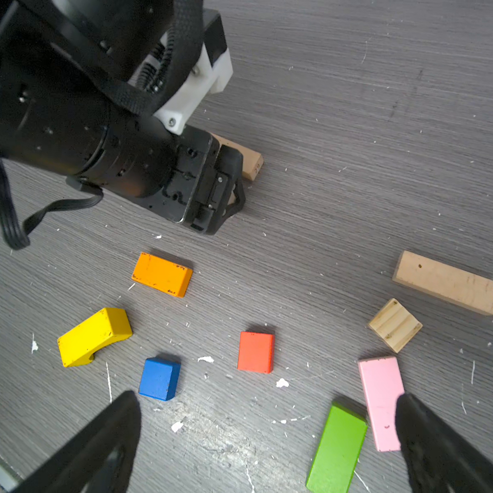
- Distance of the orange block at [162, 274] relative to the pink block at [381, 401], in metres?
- 0.222 m
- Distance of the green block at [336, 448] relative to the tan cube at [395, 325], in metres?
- 0.099 m
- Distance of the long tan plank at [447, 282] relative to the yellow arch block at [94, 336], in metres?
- 0.316 m
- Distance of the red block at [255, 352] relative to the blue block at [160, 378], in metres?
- 0.091 m
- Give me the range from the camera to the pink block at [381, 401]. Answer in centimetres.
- 21.2 cm
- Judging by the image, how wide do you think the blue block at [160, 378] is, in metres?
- 0.033 m
